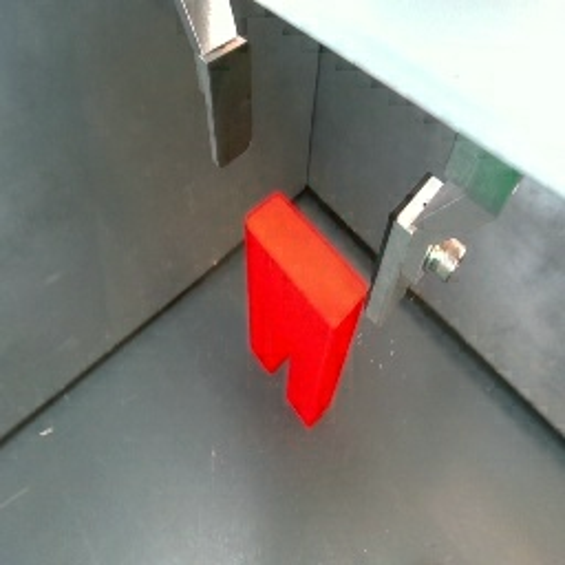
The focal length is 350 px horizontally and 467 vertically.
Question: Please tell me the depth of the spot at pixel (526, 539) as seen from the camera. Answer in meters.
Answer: Somewhere near 0.206 meters.

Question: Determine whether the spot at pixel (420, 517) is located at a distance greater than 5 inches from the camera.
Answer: Yes

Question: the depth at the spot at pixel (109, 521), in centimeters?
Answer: Approximately 20.2 centimeters.

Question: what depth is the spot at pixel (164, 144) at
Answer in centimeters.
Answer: Depth: 25.1 centimeters.

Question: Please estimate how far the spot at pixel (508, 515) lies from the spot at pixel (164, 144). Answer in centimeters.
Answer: Close to 29.4 centimeters.

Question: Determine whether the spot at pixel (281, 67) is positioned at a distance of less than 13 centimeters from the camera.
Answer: No

